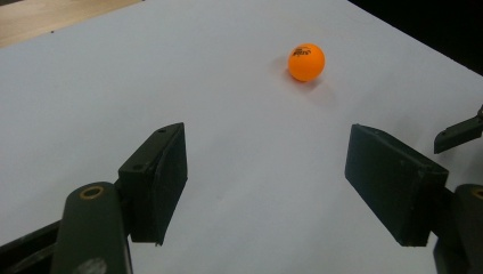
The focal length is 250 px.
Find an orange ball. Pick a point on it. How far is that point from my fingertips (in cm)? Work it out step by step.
Where the fingertips would meet: pixel (263, 141), depth ~ 11.2 cm
Orange ball: pixel (308, 57), depth ~ 25.8 cm
Forward = object depth - fingertip depth = 25.8 - 11.2 = 14.6 cm
Right of the fingertips ~ 6.0 cm
Down from the fingertips ~ -8.5 cm
Distance = sqrt(forward**2 + right**2 + down**2) = sqrt(14.6**2 + 6.0**2 + (-8.5)**2) = 17.9 cm
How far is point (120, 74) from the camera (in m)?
0.245
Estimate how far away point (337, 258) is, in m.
0.189
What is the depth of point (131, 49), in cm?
26.6
